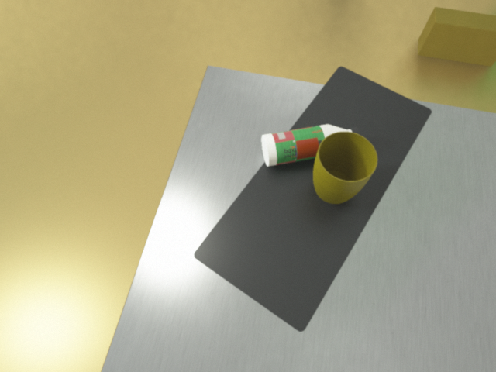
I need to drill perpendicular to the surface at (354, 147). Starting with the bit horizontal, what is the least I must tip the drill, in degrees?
2°
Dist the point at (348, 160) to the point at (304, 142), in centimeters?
8.7 cm
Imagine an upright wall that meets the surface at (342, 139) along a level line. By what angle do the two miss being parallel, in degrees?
1°
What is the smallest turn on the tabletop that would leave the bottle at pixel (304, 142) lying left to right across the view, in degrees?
12°
